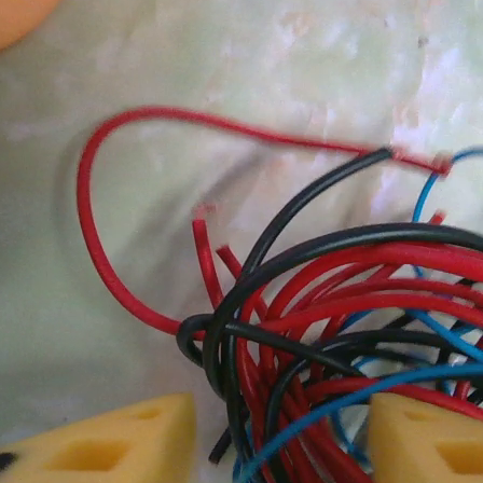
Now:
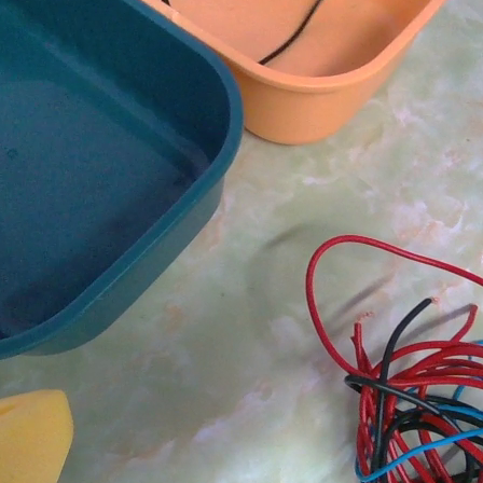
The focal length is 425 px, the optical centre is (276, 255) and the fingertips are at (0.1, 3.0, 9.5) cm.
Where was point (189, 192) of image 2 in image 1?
out of view
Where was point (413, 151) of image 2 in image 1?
[219, 27]
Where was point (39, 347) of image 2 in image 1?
out of view
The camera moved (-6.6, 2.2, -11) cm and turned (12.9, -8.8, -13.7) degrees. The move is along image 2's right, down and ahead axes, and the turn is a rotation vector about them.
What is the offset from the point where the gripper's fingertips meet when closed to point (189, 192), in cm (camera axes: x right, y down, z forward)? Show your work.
In image 1: out of view, so can't triangulate
Depth by eye: about 16.2 cm
Right of the camera = (x - centre x) * depth / focal length = (189 - 276) * 16.2 / 425 = -3.3 cm
Down from the camera = (y - centre y) * depth / focal length = (192 - 255) * 16.2 / 425 = -2.4 cm
From the fingertips = (right, down, depth) - fingertips = (-3.3, -2.4, 16.2) - (0.1, 3.0, 9.5) = (-3.4, -5.4, 6.7) cm
Between the fingers? no
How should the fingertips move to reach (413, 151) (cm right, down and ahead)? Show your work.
In image 1: (219, 27)
Lens distortion: small
With the camera's turn undone = (219, 27) rotated by (-12.9, 8.8, 13.7) degrees = (326, 139)
Parallax in x = 326 - 413 = -87 px
Pixels from centre = 326 - 276 = 50 px
Depth = (focal length * move right - pixels from centre * move ahead) / parallax = (425 * (-6.6) - 50 * (-11)) / (-87) = (-2805 - (-550)) / (-87) = -2255 / (-87) = 25.9 cm
Right of the camera = (x - centre x) * depth / focal length = (413 - 276) * 25.9 / 425 = 8.3 cm
Down from the camera = (y - centre y) * depth / focal length = (151 - 255) * 25.9 / 425 = -6.3 cm
From the fingertips = (right, down, depth) - fingertips = (8.3, -6.3, 25.9) - (0.1, 3.0, 9.5) = (8.2, -9.3, 16.4) cm
Between the fingers? no
